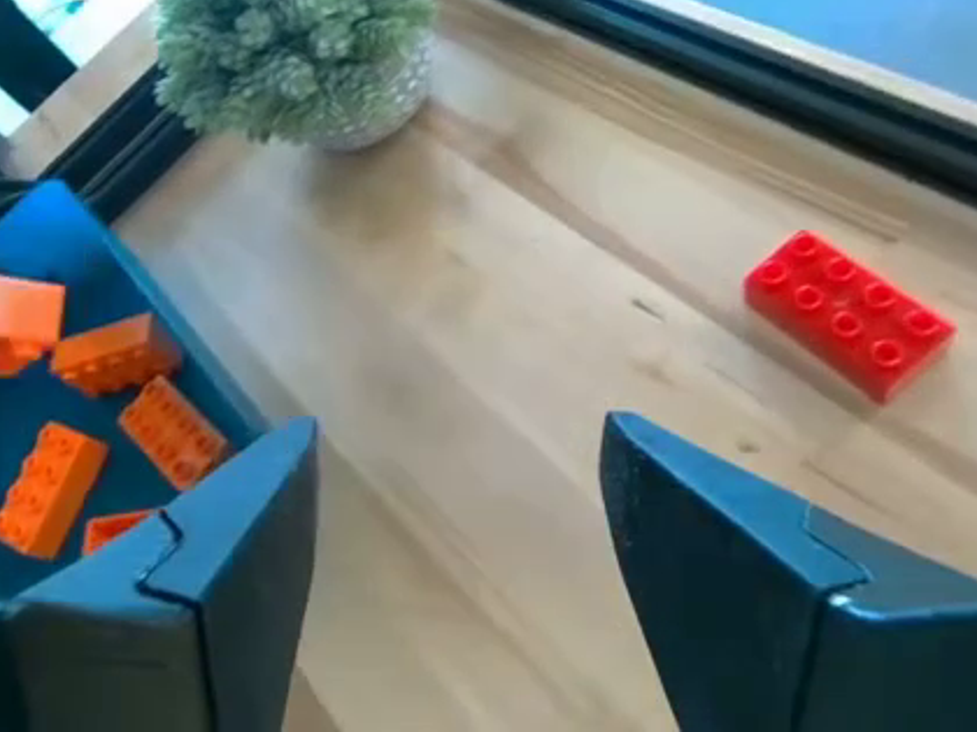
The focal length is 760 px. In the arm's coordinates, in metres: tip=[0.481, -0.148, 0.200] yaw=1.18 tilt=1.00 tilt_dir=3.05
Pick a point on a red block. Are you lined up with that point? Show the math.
Red block: at (847, 312)
Going straight down, the gripper lands at: (671, 653)
Error right in the image ~ 0.087 m
Error up in the image ~ 0.108 m
Image right, in the arm's axes = (cos(yaw), sin(yaw)) = (cos(1.18), sin(1.18)) = (0.381, 0.925)
Image up, in the arm's axes = (-sin(yaw), cos(yaw)) = (-0.925, 0.381)
Move = error right * image right + error up * image up = 0.087 * (0.381, 0.925) + 0.108 * (-0.925, 0.381) = (-0.067, 0.122) m
Goal = tip + move = (0.481, -0.148) + (-0.067, 0.122) = (0.414, -0.026) m
Length of the move = sqrt((-0.067)**2 + 0.122**2) = 0.139 m
Lined up (within 0.02 m)? 0.139 >= 0.02, so no
